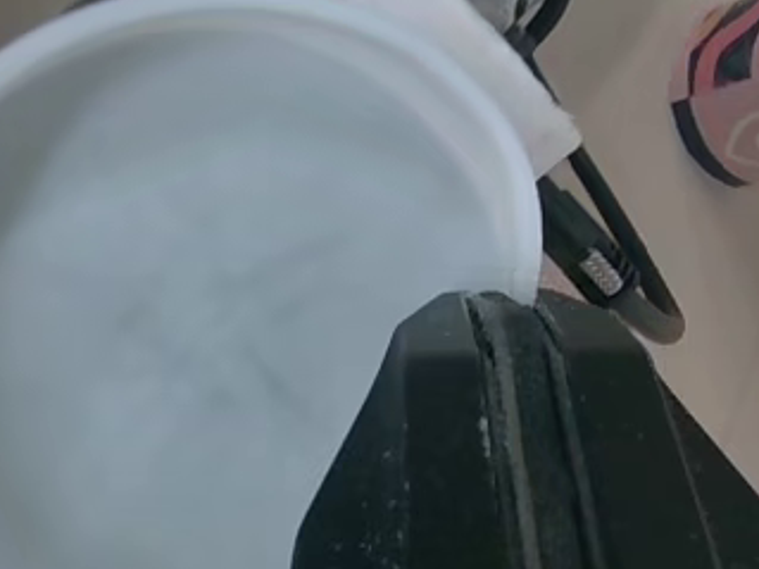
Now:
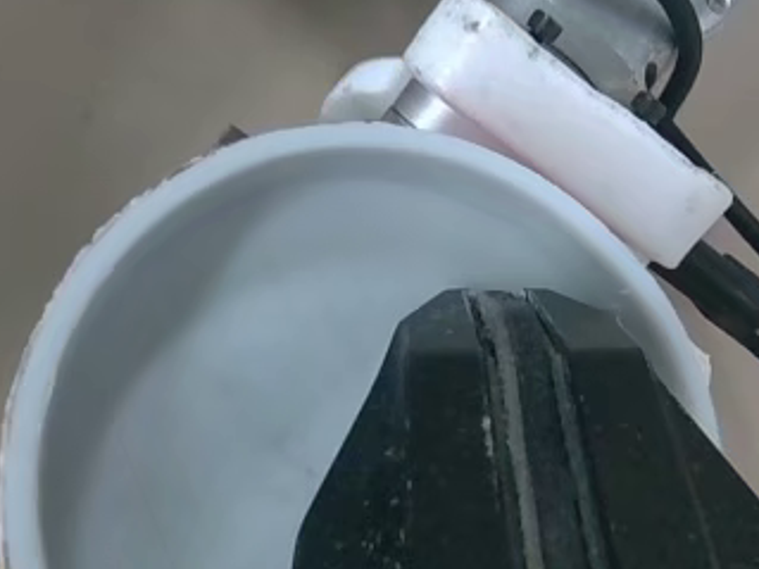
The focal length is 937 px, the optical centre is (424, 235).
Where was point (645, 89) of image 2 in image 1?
[515, 20]
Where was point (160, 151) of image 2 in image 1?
[20, 4]
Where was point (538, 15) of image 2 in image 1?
out of view
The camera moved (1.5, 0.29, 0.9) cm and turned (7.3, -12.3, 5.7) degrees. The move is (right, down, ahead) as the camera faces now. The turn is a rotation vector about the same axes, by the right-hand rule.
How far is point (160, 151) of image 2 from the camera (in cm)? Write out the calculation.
In image 1: (20, 4)
Lens distortion: small
Corrected for the turn = (20, 4) rotated by (-7.3, 12.3, -5.7) degrees = (234, 166)
Disparity in x = 234 - 160 = 74 px
Pixels from centre = 234 - 424 = -190 px
Depth = (focal length · move right - pixels from centre · move ahead) / disparity = (937 · 1.5 - (-190) · 0.9) / 74 = (1405.5 - (-171)) / 74 = 1576.5 / 74 = 21.3 cm
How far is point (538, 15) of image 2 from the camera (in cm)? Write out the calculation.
In image 1: out of view, so can't triangulate
Depth by eye ≈ 18.1 cm
